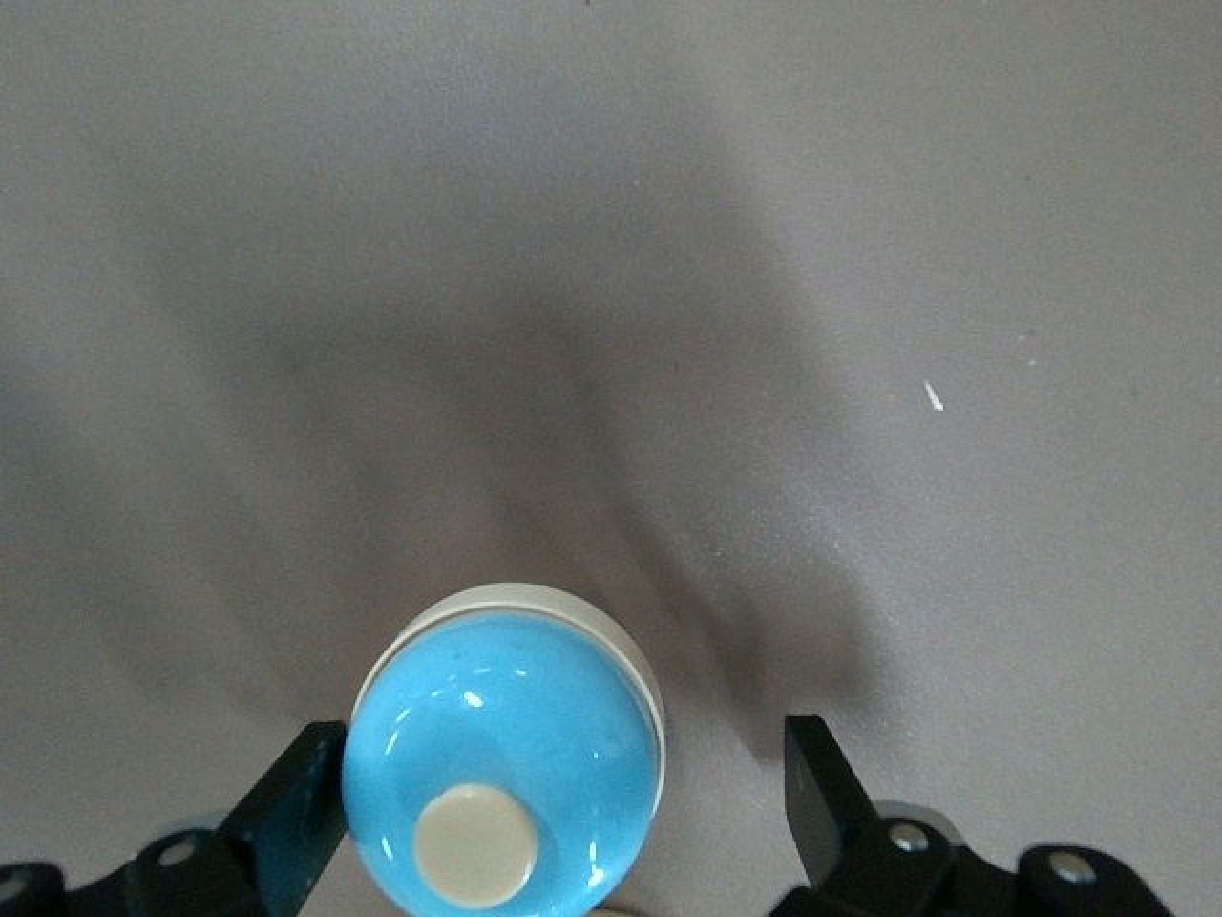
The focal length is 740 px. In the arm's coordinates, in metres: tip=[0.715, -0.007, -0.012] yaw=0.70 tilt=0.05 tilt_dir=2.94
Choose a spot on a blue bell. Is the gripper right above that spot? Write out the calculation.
Blue bell: at (506, 765)
Going straight down, the gripper lands at: (566, 730)
Error right in the image ≈ -0.006 m
Error up in the image ≈ 0.015 m (measured parallel to the ground, though from here the point appears below the landing spot)
Image right, in the arm's axes = (cos(yaw), sin(yaw)) = (cos(0.70), sin(0.70)) = (0.765, 0.644)
Image up, in the arm's axes = (-sin(yaw), cos(yaw)) = (-0.644, 0.765)
Move = error right · image right + error up · image up = -0.006 · (0.765, 0.644) + 0.015 · (-0.644, 0.765) = (-0.014, 0.008) m
New position = tip + move = (0.715, -0.007) + (-0.014, 0.008) = (0.701, 0.001) m
Distance to move = √((-0.014)² + 0.008²) = 0.016 m
Lined up (within 0.02 m)? 0.016 < 0.02, so yes
